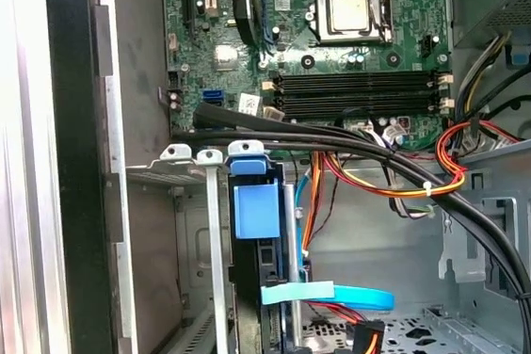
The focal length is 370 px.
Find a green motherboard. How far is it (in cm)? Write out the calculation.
Location: (210, 57)
Edges: (168, 57), (447, 57)
Size in pixels = 447 - 168 = 279 px
Physical size ≈ 24.4 cm
Distance from the camera = focal length × physical size / size in pixels = 370 × 24.4 / 279 = 32.4 cm
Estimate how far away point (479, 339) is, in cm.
27.7
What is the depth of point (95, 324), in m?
0.165
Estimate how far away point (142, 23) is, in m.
0.268
